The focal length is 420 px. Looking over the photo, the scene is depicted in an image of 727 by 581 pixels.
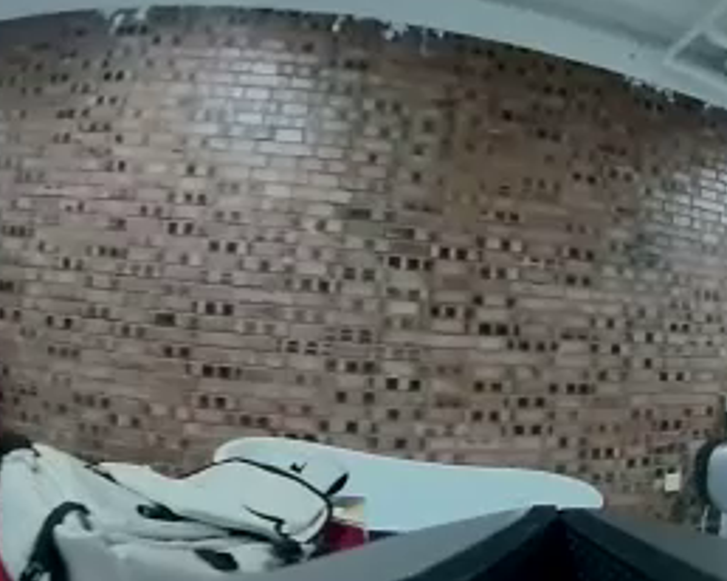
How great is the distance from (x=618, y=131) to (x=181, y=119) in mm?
2002

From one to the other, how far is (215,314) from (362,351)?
0.610m

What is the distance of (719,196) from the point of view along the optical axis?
163.7 cm

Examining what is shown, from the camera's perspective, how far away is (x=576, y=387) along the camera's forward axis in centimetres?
165.3

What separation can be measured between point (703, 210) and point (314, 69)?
200.2 cm

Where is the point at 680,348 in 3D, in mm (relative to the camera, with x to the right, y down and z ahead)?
(1463, 283, 1608)

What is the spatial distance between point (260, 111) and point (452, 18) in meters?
0.970

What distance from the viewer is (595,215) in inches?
66.97

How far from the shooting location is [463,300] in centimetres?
173.3

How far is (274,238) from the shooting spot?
182.9 centimetres

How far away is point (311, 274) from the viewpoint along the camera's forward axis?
1803 mm

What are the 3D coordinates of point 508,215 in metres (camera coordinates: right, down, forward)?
(0.599, -0.329, 1.741)

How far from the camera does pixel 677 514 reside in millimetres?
1542

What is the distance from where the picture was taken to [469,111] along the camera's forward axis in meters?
1.797

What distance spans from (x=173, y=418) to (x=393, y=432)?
35.70 inches

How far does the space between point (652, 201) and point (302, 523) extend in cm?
194.8

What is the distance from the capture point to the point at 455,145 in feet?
5.877

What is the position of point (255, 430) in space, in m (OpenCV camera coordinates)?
(-0.454, 0.547, 1.776)
